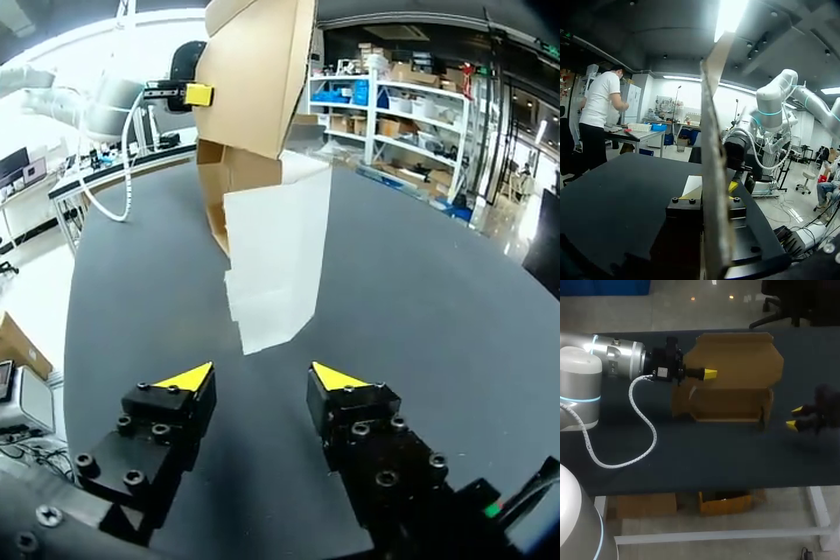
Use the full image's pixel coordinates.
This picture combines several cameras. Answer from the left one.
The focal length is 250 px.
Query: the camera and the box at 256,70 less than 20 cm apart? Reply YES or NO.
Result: YES
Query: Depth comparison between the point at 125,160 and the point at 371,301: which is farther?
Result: the point at 125,160
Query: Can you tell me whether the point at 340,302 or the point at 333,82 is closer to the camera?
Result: the point at 340,302
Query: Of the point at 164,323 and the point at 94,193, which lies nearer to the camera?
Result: the point at 164,323
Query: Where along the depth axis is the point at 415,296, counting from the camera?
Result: 25 cm
